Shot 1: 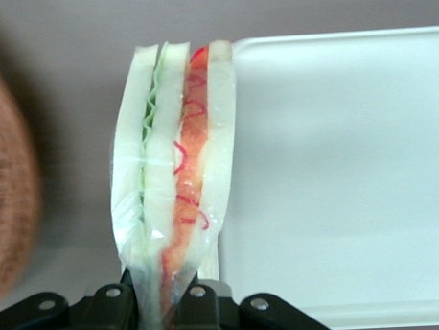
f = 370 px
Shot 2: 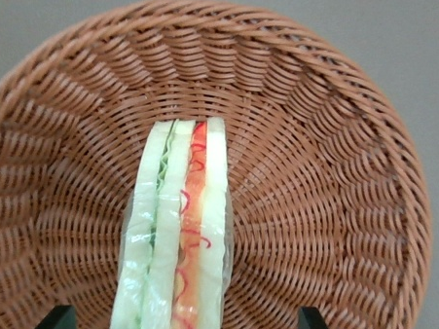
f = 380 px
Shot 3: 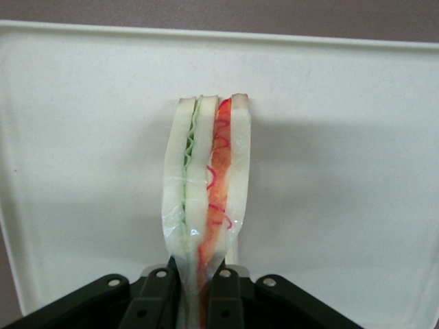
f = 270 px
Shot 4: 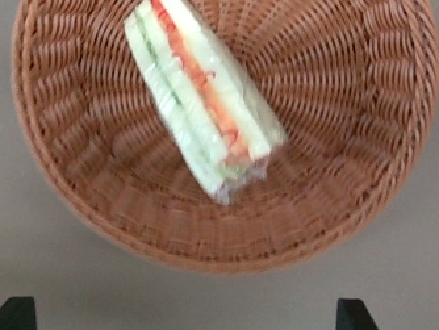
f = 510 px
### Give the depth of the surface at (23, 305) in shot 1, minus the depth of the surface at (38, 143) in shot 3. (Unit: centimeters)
-9.5 cm

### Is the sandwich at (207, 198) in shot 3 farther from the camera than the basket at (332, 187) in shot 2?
no

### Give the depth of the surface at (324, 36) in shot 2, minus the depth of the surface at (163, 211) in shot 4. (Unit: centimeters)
-15.0 cm

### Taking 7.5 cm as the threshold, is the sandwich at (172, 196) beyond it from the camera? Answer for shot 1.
yes

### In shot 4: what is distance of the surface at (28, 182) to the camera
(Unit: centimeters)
44.3 cm

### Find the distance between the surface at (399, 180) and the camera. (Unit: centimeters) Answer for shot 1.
32.1 cm

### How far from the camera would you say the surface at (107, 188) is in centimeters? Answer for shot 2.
26.1 cm

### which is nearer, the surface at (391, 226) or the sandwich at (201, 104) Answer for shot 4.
the sandwich at (201, 104)

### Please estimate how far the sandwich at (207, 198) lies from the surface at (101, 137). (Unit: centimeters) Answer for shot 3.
11.5 cm

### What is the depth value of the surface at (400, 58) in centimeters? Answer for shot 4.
34.9 cm

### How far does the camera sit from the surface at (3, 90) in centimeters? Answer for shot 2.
21.3 cm

